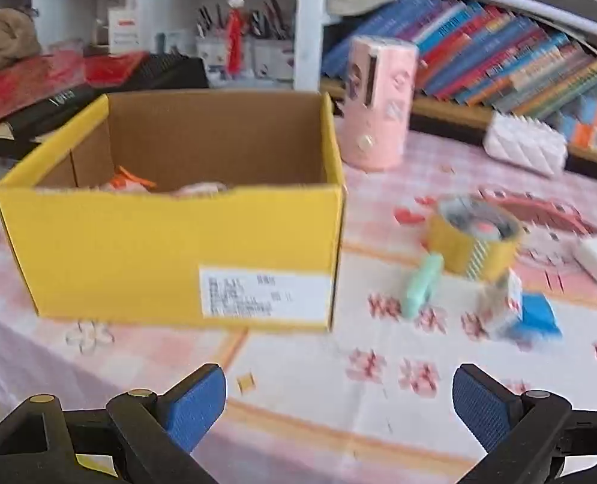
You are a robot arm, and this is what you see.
[request] What's the depth of the yellow cardboard box near x=161, y=250 in this frame, in mm? Answer in JSON.
[reply] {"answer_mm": 278}
[request] Now determine: the mint green clip near x=422, y=282 or the point at x=430, y=104, which is farther from the camera? Answer in JSON.
[reply] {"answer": "point at x=430, y=104"}
[request] How far is the point at x=567, y=329 from the yellow tape roll near x=473, y=232, in mm? Answer in JSON.
[reply] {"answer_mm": 121}
[request] Give the depth of the table near x=292, y=405 relative to the camera. Measure in mm. Answer in JSON.
[reply] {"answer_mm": 267}
[request] Please tell me the depth of the yellow tape roll near x=473, y=232 as seen from the camera. Measure in mm. Answer in JSON.
[reply] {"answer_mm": 375}
[request] What's the 3D distance the table near x=292, y=405 to the mint green clip near x=422, y=282, in mm? Answer in JSON.
[reply] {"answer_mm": 142}
[request] Which of these is closer to the viewer: the point at x=449, y=260 or the point at x=549, y=369? Answer in JSON.
[reply] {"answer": "point at x=549, y=369"}
[request] Distance from camera: which is greater, the point at x=482, y=353 or the point at x=428, y=127? Answer in JSON.
[reply] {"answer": "point at x=428, y=127"}
